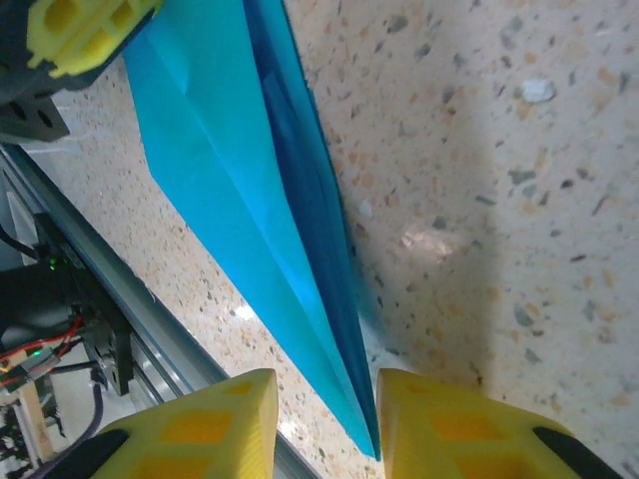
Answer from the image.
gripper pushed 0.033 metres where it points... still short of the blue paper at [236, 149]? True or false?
true

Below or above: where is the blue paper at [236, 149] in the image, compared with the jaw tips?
above

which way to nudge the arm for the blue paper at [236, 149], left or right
left

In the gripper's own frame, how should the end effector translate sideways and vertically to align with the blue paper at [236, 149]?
left 0.027 metres and up 0.046 metres

